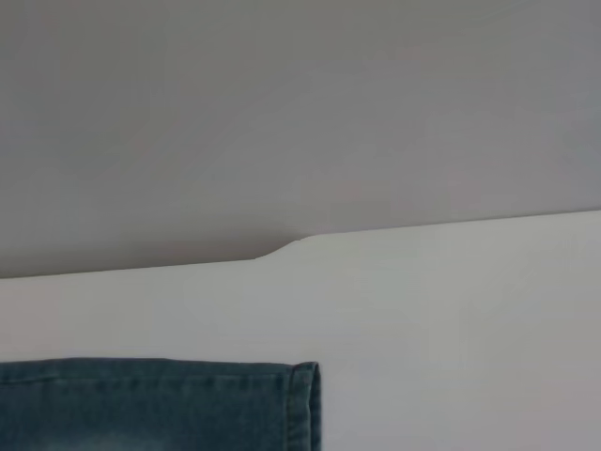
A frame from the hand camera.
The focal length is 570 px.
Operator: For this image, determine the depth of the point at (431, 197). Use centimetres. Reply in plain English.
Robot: The point at (431, 197) has a depth from the camera of 44.5 cm.
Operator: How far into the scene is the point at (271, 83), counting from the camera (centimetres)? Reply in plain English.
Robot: The camera is separated from the point at (271, 83) by 36.1 cm.
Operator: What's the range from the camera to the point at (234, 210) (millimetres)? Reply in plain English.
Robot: From the viewpoint of this photo, the point at (234, 210) is 477 mm away.
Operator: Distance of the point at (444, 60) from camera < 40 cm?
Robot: yes
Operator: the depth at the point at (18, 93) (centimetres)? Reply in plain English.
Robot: The point at (18, 93) has a depth from the camera of 38.7 cm.
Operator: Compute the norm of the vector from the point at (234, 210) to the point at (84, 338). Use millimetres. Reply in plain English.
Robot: Going straight from the point at (234, 210) to the point at (84, 338) covers 168 mm.
